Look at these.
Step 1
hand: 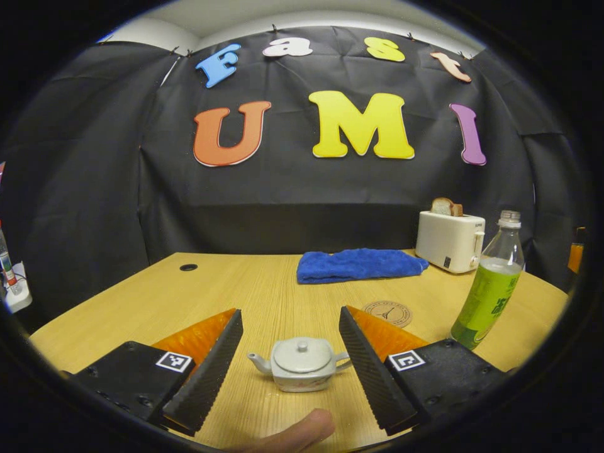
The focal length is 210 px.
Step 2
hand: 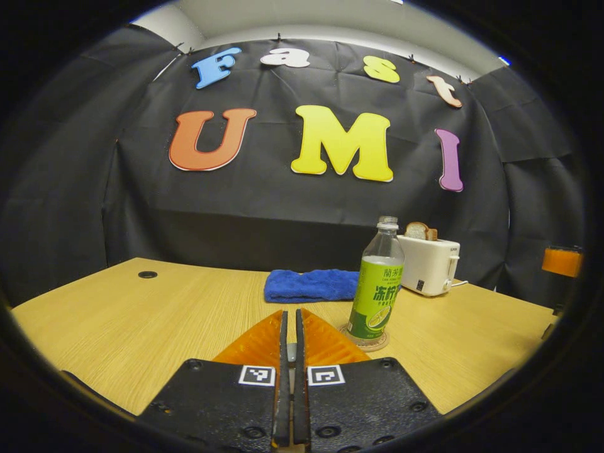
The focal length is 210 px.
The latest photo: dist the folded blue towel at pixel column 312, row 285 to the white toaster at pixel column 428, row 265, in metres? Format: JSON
{"value_m": 0.290}
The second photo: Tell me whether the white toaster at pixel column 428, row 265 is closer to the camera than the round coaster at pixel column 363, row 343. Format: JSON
{"value": false}
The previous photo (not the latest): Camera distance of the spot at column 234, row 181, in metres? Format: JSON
{"value_m": 0.613}
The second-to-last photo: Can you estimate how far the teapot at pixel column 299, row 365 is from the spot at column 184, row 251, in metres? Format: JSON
{"value_m": 0.685}
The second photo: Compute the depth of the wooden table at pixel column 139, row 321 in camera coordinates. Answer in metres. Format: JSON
{"value_m": 0.199}
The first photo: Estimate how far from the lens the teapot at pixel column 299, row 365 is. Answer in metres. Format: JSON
{"value_m": 0.119}
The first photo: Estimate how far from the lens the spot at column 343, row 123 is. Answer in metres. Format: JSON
{"value_m": 0.570}
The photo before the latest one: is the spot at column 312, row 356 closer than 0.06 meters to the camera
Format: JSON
{"value": false}
